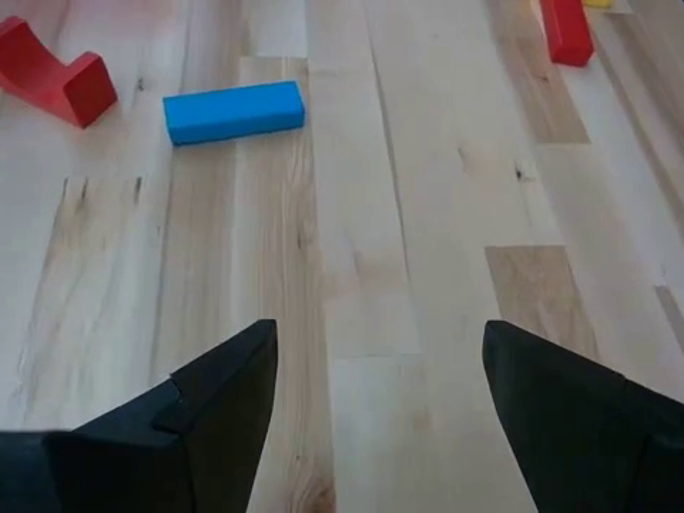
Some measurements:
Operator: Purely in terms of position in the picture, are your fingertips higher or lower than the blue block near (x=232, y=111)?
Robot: lower
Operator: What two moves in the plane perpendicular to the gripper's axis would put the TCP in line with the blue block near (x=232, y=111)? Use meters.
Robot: left 0.070, up 0.046
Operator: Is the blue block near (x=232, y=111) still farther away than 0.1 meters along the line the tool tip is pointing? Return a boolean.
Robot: true
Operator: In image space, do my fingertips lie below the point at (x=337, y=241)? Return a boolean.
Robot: true
